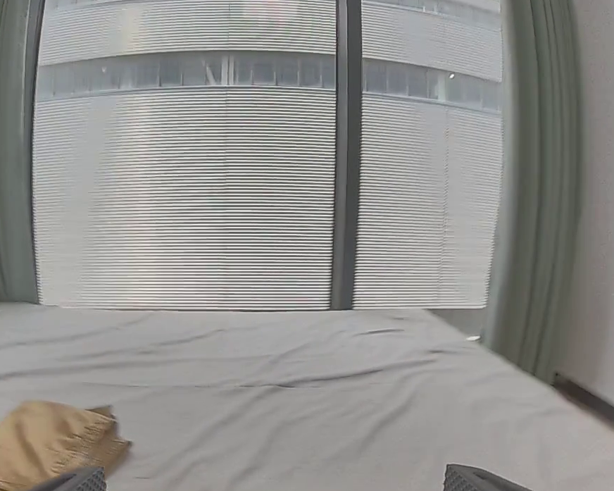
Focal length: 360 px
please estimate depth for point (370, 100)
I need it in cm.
about 154.6 cm
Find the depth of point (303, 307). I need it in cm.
about 163.7 cm
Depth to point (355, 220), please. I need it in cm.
about 153.6 cm
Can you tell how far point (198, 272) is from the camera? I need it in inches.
about 60.7 in
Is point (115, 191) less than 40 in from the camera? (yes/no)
no
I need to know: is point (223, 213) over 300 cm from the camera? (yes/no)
no
